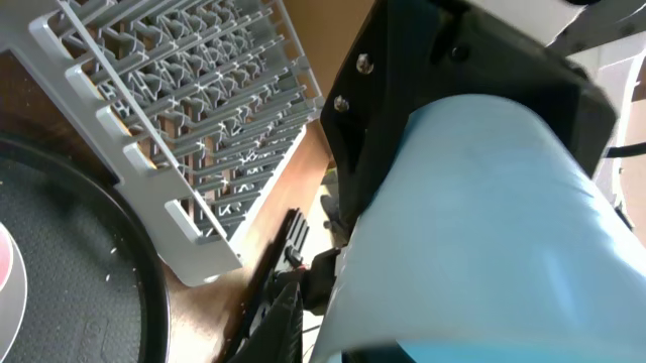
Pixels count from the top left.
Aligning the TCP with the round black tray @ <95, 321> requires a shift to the left.
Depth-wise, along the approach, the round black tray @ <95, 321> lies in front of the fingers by 154 mm.
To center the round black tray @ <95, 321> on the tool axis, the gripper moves 224 mm to the left and 191 mm down.
